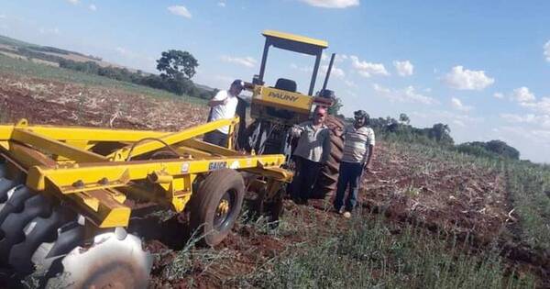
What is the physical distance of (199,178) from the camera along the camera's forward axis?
420 centimetres

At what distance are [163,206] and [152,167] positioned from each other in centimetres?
82

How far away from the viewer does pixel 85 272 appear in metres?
2.47

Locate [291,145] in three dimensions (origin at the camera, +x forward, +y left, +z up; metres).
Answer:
(6.95, -0.25, -0.01)

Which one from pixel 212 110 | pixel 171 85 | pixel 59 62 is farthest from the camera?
pixel 59 62

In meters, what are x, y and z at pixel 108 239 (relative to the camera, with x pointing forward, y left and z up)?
(2.59, 0.92, -0.53)

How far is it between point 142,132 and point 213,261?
161 centimetres

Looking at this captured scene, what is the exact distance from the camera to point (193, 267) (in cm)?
364

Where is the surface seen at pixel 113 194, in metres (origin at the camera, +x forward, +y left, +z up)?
(2.95, 1.02, -0.31)

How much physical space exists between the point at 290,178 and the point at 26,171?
261cm

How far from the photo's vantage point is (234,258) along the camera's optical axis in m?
4.12

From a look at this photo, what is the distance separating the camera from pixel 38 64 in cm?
4653

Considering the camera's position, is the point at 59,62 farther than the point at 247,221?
Yes

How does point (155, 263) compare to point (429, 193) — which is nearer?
point (155, 263)

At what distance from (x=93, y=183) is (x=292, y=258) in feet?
6.12

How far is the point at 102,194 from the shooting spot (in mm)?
2764

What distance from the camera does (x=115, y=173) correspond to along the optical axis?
294cm

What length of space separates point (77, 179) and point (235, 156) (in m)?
2.06

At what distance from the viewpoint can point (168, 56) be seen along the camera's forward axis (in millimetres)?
54406

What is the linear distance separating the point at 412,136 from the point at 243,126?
2780cm

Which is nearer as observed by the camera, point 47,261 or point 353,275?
point 47,261

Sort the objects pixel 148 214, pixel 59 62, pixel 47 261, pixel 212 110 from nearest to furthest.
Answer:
pixel 47 261
pixel 148 214
pixel 212 110
pixel 59 62

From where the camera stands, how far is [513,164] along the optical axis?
29.9m
